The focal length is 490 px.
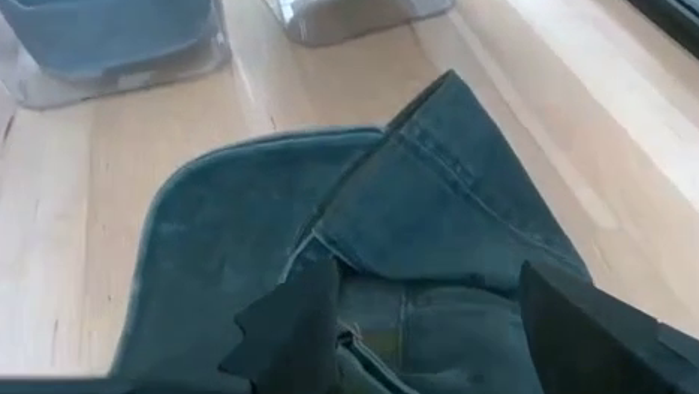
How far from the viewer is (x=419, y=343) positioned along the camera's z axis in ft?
0.692

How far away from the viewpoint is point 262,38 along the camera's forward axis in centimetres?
38.0

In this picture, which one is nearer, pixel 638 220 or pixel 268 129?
pixel 638 220

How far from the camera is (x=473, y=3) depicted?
0.402 metres

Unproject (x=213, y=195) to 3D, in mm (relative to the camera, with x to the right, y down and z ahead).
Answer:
(-64, -1, 237)

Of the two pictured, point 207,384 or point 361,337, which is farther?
point 361,337

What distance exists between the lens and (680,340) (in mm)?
66

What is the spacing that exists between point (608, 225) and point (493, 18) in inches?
8.19

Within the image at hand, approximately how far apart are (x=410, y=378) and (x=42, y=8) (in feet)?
0.919

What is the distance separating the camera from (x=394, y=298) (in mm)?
227

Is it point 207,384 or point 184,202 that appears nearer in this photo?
point 207,384

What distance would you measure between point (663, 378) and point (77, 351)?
0.239 m

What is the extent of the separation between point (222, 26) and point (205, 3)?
23 millimetres

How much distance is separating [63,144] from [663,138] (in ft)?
1.236

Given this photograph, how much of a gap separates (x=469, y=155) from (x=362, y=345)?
0.100 m

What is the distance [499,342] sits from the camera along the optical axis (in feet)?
0.658

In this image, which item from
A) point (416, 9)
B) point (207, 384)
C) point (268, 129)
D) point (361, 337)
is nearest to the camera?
point (207, 384)

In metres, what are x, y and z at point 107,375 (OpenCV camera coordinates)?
(-0.105, 0.078, 0.219)

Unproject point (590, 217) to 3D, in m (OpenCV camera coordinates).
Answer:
(0.133, 0.012, 0.258)

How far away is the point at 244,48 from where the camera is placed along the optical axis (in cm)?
37.3

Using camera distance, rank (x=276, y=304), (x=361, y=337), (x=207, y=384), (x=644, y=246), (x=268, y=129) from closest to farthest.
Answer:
(x=207, y=384)
(x=276, y=304)
(x=361, y=337)
(x=644, y=246)
(x=268, y=129)

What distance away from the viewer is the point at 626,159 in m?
0.284

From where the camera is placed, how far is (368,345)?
21.3 cm
